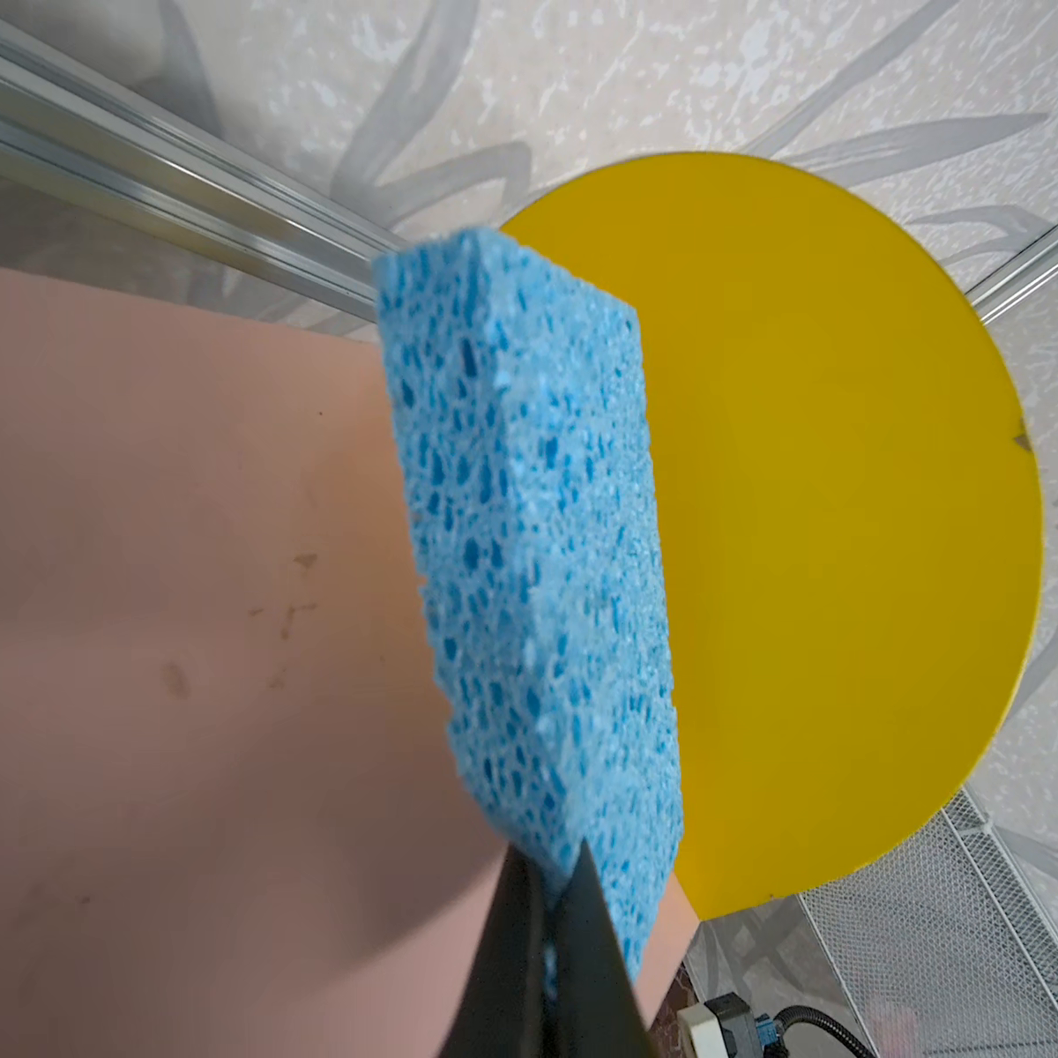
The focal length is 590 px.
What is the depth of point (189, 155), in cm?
21.7
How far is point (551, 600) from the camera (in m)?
0.08
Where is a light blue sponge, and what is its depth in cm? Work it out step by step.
Pixel: (510, 346)
Edges: (493, 232), (588, 840)
Span in pixels = √((588 - 493)² + (840 - 232)²) = 615 px
True span ≈ 7.8 cm
Distance = focal length · true span / span in pixels = 590 · 7.8 / 615 = 7.5 cm
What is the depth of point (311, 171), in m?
0.26
